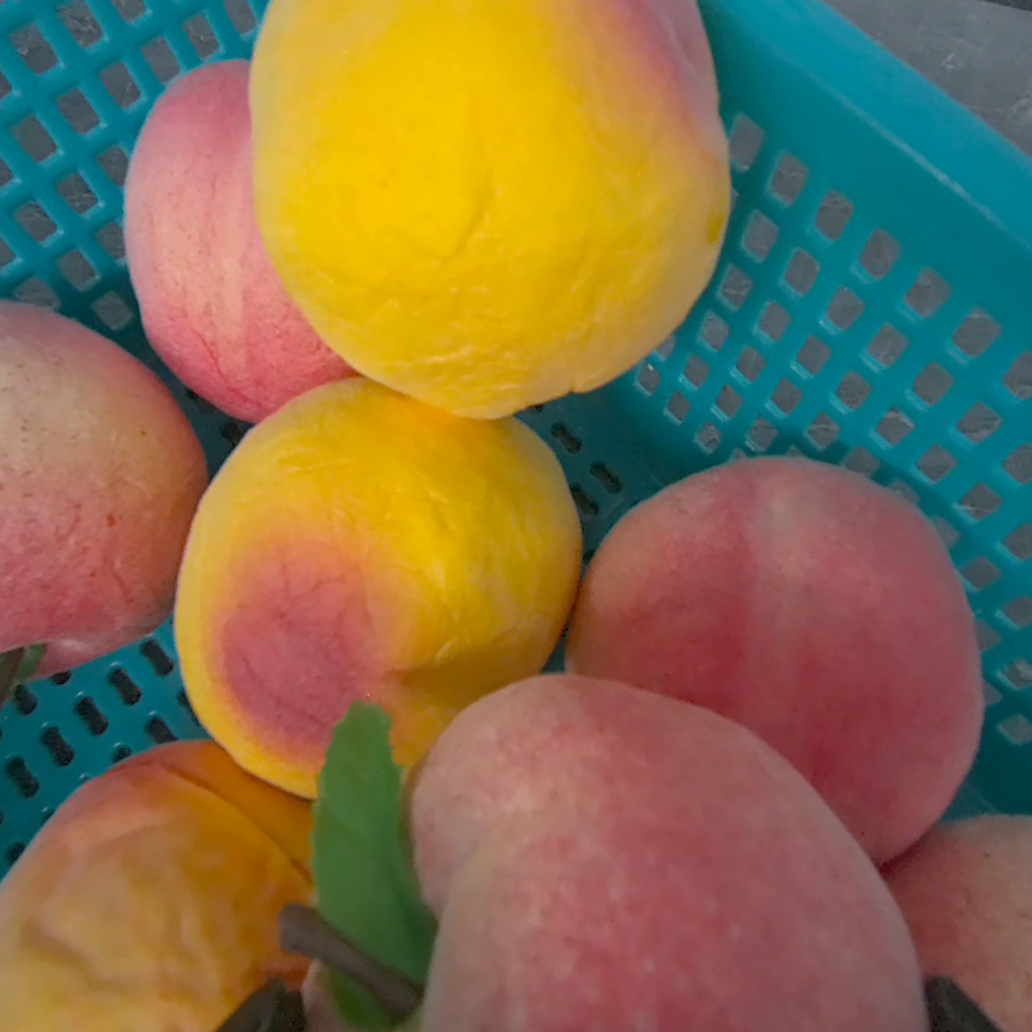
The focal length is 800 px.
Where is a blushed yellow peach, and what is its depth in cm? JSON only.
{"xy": [373, 575], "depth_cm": 12.8}
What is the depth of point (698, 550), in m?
0.141
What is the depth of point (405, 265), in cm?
10.6
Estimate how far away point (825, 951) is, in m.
0.076
